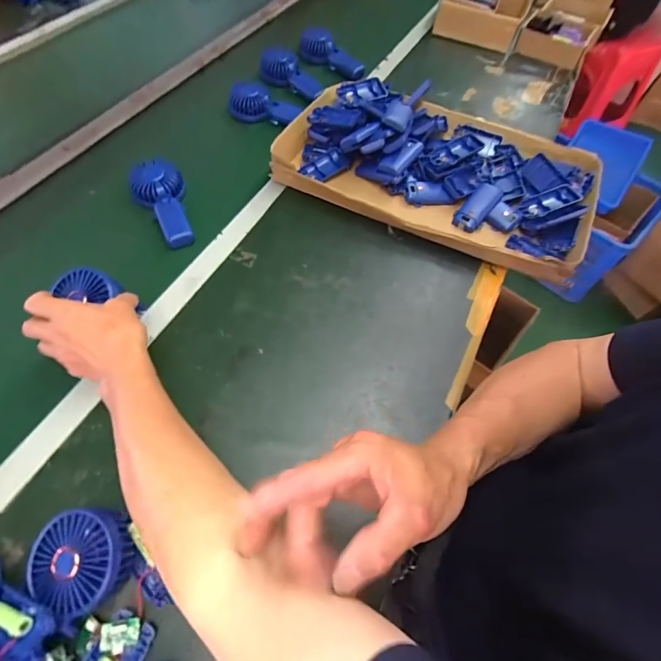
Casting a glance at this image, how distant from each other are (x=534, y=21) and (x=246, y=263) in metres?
1.074

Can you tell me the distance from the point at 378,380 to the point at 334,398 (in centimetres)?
6.5

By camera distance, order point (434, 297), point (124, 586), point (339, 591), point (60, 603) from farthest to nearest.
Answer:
point (434, 297) > point (124, 586) > point (60, 603) > point (339, 591)

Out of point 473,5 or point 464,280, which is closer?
point 464,280

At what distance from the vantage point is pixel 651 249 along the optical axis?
4.272ft

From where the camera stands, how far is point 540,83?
3.077 feet

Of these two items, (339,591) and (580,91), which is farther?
(580,91)

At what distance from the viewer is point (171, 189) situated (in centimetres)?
67.4

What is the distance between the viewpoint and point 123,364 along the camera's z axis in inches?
14.27

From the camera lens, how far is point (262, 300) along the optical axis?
0.560 m

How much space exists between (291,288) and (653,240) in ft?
4.450

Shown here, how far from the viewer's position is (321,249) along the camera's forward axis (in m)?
0.615

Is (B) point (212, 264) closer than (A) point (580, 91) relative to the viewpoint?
Yes

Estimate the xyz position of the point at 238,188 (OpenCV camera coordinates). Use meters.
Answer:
(-0.202, -0.311, 0.852)

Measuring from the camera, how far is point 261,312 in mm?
551

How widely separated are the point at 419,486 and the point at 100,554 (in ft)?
1.016

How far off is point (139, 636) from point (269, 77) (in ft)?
3.298

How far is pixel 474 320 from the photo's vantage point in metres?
0.557

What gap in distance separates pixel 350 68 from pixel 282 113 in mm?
278

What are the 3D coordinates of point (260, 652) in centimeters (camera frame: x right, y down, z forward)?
(-3.8, 17.3, 20.8)

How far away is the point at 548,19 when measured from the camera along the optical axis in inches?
41.22

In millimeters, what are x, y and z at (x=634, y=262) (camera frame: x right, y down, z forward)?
(1043, -233, 1333)

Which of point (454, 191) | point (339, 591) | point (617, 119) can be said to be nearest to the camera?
point (339, 591)
